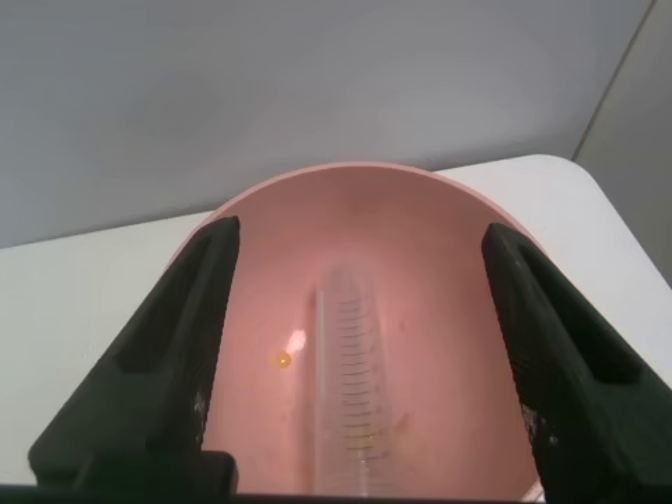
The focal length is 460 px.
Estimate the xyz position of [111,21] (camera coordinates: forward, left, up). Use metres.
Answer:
(0.188, 0.095, 0.097)

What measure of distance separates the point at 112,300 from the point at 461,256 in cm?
19.1

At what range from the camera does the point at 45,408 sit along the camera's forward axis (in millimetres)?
220

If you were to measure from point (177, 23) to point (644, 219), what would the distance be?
402 millimetres

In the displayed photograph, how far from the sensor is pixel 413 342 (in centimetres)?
21.2

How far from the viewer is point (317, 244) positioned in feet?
0.724

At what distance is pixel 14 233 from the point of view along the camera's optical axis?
0.880ft

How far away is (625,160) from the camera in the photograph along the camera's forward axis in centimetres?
33.3

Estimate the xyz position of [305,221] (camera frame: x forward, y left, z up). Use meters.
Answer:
(0.213, 0.014, 0.014)

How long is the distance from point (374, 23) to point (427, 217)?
95mm

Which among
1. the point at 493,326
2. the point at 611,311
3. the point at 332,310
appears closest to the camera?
the point at 493,326

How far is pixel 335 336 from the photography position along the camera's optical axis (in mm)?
213

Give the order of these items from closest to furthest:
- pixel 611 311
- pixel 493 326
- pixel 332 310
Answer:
pixel 493 326 → pixel 332 310 → pixel 611 311

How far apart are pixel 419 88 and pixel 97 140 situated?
173 millimetres

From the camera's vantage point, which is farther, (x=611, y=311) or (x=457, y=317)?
(x=611, y=311)

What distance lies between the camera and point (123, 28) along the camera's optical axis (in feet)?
0.628

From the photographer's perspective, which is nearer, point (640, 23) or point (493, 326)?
point (493, 326)

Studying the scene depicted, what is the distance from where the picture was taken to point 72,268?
0.266 meters

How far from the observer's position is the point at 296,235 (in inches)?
8.45

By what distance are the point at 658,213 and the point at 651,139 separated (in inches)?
4.21

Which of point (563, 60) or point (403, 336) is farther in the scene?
point (563, 60)

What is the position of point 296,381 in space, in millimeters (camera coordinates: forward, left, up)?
(211, 19, -61)

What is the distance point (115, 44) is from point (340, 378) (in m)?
0.177
